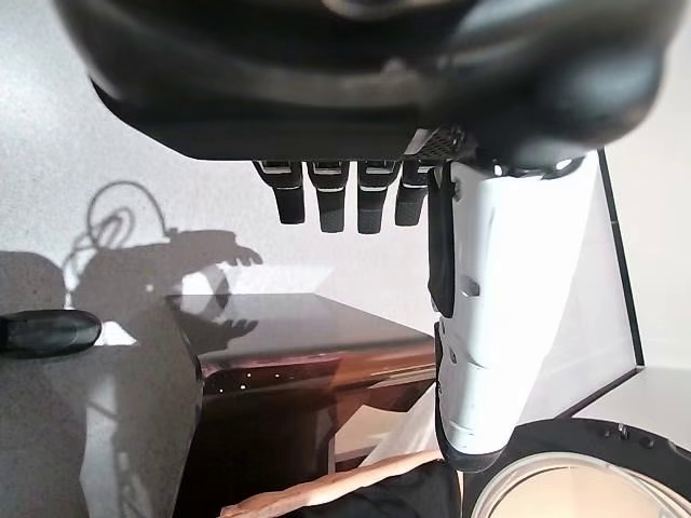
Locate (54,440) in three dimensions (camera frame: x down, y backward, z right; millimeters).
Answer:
(272, -509, -440)

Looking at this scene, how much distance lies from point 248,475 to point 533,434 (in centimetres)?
44.2

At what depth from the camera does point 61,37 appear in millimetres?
569

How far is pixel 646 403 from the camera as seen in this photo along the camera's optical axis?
1.168 m

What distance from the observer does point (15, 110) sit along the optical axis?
52.6cm

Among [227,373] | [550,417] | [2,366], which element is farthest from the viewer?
[550,417]

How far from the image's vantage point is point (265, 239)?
705 mm

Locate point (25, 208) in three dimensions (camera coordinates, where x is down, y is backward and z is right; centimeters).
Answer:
(-7.0, -51.8, -49.1)

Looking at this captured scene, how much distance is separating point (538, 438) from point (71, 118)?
900mm

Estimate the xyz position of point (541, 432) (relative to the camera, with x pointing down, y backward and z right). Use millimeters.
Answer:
(280, -551, 298)

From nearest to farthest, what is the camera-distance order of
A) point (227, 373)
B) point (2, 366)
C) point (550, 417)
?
point (227, 373) < point (2, 366) < point (550, 417)

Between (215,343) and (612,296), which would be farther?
(612,296)

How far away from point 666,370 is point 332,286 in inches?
57.54

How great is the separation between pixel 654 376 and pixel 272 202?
1582 millimetres

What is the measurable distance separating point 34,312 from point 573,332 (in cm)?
149.1

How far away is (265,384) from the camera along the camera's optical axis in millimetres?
296

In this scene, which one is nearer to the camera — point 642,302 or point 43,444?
point 43,444

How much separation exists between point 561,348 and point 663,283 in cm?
54.4

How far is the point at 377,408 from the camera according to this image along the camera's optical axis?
405mm

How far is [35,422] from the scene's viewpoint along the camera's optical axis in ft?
1.644

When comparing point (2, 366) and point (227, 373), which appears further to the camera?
point (2, 366)

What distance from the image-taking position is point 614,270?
1.485 metres

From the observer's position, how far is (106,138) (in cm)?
58.1
